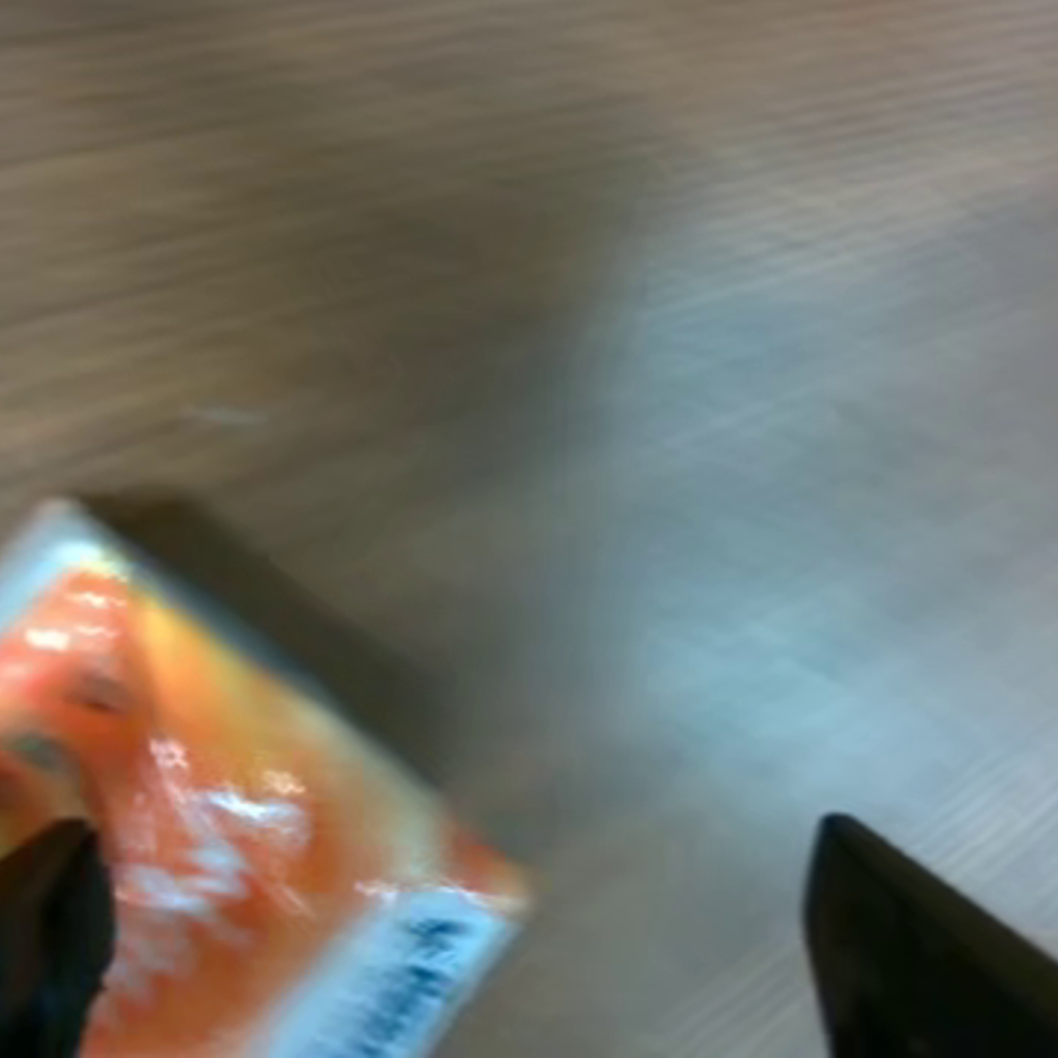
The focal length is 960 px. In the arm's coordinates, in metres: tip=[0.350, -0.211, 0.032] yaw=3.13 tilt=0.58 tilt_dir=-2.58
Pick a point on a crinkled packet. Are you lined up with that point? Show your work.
Crinkled packet: pixel (87, 701)
Going straight down, the gripper lands at: (378, 801)
Gap right in the image ≈ -0.030 m
Gap up in the image ≈ 0.015 m
Image right, in the arm's axes = (cos(yaw), sin(yaw)) = (cos(3.13), sin(3.13)) = (-1.000, 0.012)
Image up, in the arm's axes = (-sin(yaw), cos(yaw)) = (-0.012, -1.000)
Move = gap right · image right + gap up · image up = -0.030 · (-1.000, 0.012) + 0.015 · (-0.012, -1.000) = (0.030, -0.015) m
Target = tip + move = (0.350, -0.211) + (0.030, -0.015) = (0.380, -0.226) m
Length of the move = √(0.030² + (-0.015)²) = 0.034 m
Lined up (within 0.02 m)? 0.034 ≥ 0.02, so no
